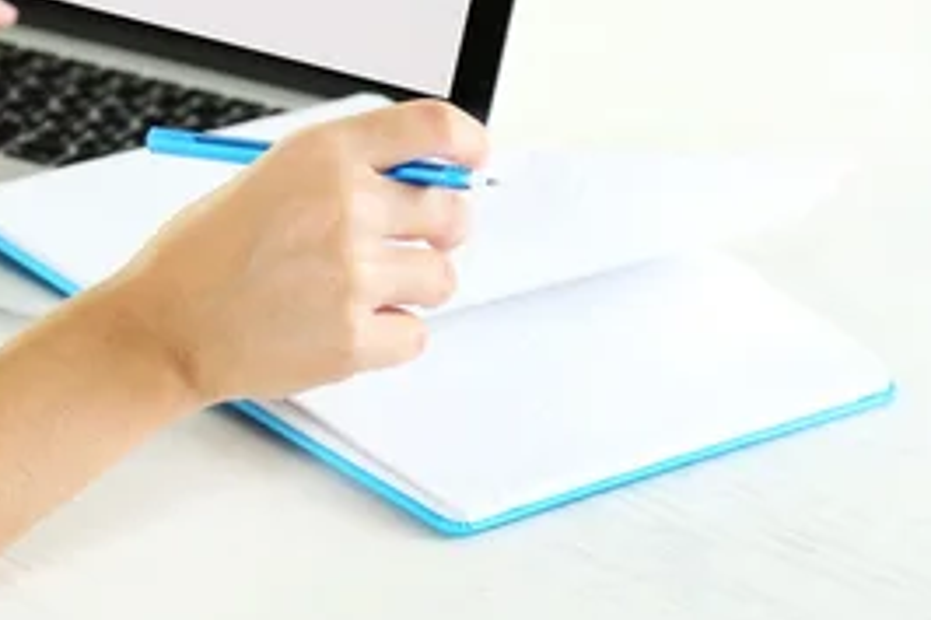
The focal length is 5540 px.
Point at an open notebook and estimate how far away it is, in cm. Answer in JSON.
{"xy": [523, 324], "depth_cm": 166.0}
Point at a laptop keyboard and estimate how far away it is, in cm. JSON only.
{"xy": [64, 103], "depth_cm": 179.6}
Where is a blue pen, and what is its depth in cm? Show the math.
Location: (260, 148)
Endpoints: (145, 138), (484, 180)
Size in pixels = √((484 - 145)² + (180 - 138)²) = 342 px
Physical size ≈ 10.0 cm
Depth = focal length × physical size / size in pixels = 5540 × 10.0 / 342 = 162.0 cm
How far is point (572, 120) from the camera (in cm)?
184.2
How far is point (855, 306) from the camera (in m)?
1.701
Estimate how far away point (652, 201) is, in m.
1.677
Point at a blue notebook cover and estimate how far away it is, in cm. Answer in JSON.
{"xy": [414, 502], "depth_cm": 156.4}
